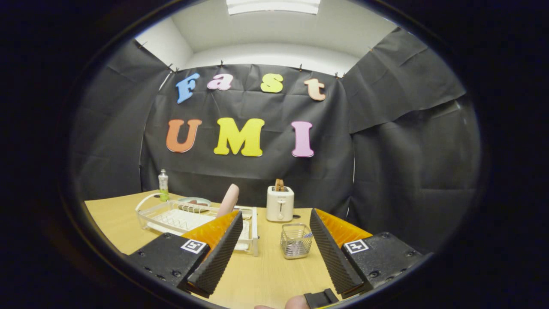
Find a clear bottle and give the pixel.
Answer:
(163,185)

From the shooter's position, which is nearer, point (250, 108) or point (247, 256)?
point (247, 256)

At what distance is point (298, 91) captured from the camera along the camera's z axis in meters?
1.032

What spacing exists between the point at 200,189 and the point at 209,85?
95.5 centimetres

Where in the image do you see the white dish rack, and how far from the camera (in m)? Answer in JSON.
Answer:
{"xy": [171, 216], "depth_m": 0.384}

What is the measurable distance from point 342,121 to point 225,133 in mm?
919

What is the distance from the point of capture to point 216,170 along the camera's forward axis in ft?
2.886

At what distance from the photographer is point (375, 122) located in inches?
28.61

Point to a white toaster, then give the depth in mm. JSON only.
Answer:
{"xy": [280, 203], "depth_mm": 557}

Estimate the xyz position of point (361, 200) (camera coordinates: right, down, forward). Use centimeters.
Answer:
(58.8, 34.4, 80.3)

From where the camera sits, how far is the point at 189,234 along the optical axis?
7.5 centimetres

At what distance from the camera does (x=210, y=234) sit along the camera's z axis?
0.085 metres

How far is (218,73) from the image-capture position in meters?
0.929

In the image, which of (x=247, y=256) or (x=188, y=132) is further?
(x=188, y=132)

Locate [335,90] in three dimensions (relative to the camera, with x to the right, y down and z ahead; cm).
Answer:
(52.8, -71.8, 105.1)

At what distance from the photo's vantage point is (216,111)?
2.981 ft

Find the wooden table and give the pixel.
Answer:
[266, 274]

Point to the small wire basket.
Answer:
[296, 240]

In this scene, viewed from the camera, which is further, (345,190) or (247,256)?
(345,190)

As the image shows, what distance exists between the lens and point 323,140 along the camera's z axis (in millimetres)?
1005

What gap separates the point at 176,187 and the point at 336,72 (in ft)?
6.380

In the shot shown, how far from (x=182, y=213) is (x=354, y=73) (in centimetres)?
162.6

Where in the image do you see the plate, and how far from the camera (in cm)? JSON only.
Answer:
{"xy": [194, 201], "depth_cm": 65.2}
